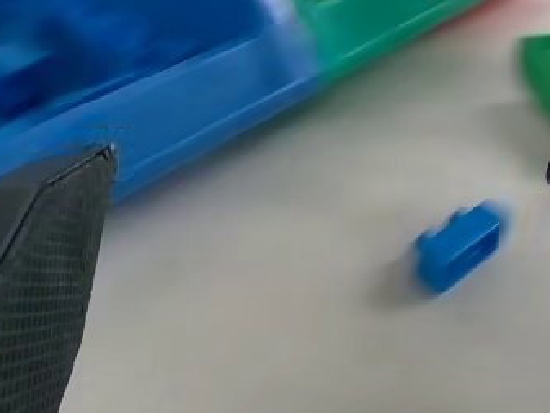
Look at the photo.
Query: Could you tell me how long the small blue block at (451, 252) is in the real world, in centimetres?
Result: 3.2 cm.
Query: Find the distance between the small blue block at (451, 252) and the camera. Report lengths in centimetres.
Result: 18.3 cm.
